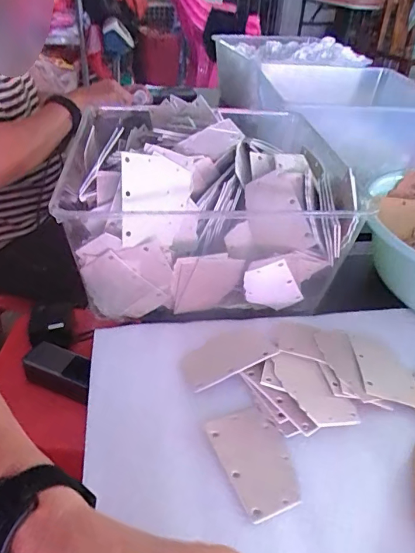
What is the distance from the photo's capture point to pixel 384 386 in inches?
15.76

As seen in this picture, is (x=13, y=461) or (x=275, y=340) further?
(x=275, y=340)

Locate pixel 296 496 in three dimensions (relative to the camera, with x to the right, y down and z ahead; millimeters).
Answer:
(65, 162, 325)

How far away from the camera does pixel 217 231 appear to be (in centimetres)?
49.0

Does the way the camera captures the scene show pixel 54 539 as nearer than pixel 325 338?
Yes

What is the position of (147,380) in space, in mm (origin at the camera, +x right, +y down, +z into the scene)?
(-57, 98, 420)

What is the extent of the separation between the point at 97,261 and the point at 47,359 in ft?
1.218

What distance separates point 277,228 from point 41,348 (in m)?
0.497

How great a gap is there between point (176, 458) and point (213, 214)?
206 millimetres

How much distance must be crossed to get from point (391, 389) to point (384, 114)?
1.591 ft

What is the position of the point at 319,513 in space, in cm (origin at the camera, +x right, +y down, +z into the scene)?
(8.1, 17.1, 32.0)

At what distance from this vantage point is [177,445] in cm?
36.5

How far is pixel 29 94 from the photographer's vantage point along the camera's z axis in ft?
3.344

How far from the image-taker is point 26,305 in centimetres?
103.3

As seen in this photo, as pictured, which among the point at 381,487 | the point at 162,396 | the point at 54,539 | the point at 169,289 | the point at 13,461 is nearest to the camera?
the point at 54,539

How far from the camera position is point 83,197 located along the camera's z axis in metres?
0.467

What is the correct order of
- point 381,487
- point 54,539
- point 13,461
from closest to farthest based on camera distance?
point 54,539, point 13,461, point 381,487

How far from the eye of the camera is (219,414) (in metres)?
0.383

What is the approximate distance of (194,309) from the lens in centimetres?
49.2

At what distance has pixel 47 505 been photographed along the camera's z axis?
0.221 metres

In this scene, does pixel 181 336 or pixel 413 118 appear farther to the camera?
pixel 413 118

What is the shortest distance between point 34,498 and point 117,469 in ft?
0.426

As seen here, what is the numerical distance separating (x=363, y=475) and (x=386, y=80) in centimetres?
81.7
